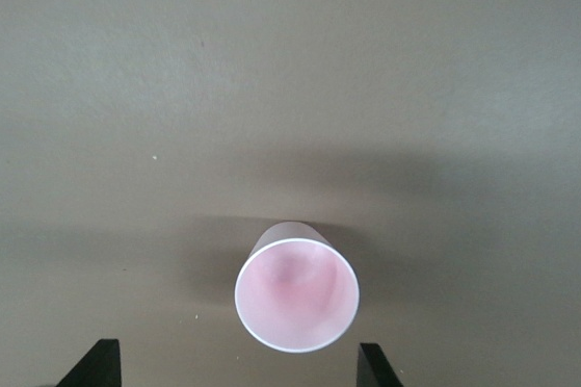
The approach depth from the fingertips to the cup seen at (296, 286) is about 15.7 centimeters.
The arm's lateral step to align the jaws with the cup seen at (296, 286) is 3.5 centimeters right.
